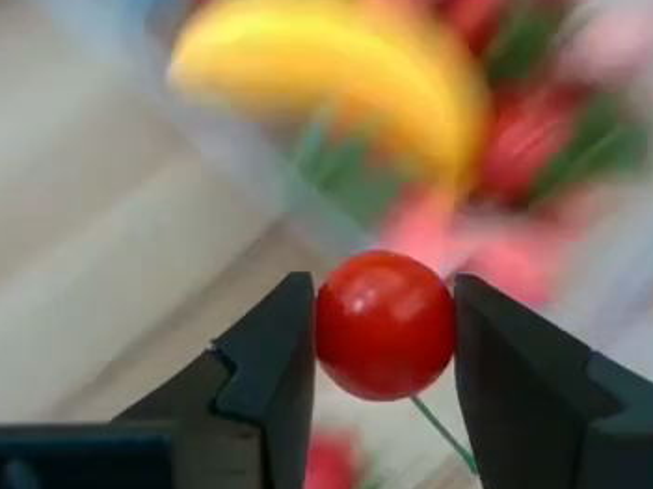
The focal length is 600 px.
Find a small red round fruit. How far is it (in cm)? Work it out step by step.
Pixel: (384, 300)
Edge pixels: (385, 251), (385, 400)
Size in the image = 400 − 251 = 149 px
True size ≈ 2.4 cm
Distance = focal length × true size ÷ size in the image = 600 × 2.4 ÷ 149 = 9.7 cm
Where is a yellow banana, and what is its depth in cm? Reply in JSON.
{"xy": [302, 41], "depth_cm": 16.0}
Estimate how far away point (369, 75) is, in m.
0.16
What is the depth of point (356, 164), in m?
0.17
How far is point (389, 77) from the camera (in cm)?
16.2
